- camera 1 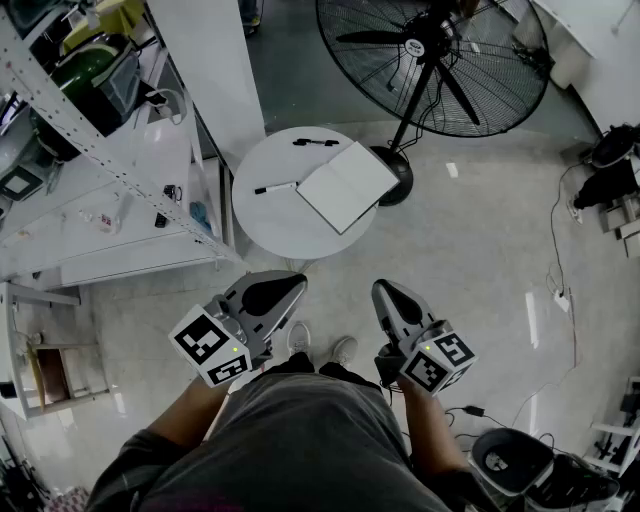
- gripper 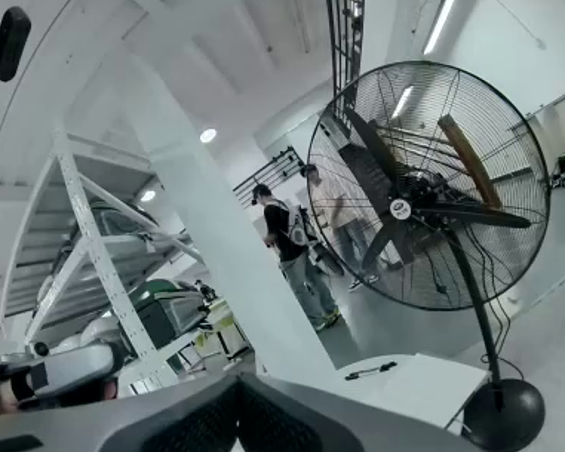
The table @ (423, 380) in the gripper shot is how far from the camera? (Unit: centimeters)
The table @ (423, 380) in the gripper shot sits about 43.2 cm away.
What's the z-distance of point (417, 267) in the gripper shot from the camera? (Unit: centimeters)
That's 75.5 cm.
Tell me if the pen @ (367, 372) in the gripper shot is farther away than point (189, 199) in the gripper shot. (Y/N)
N.
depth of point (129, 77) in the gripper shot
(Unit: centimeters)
110.4 cm.
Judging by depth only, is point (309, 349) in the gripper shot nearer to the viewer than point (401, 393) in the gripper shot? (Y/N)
N.
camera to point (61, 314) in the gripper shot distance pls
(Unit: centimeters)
Point (61, 314) in the gripper shot sits about 77.2 cm away.
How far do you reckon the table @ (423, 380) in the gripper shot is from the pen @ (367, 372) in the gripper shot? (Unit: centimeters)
Estimated: 18.1 cm.
